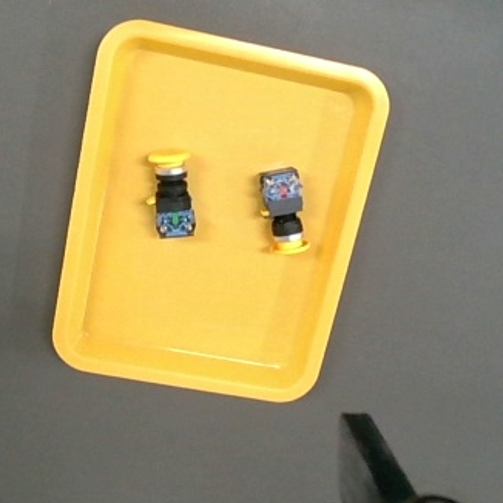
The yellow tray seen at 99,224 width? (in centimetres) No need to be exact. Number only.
27

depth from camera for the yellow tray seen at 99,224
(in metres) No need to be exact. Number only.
0.58

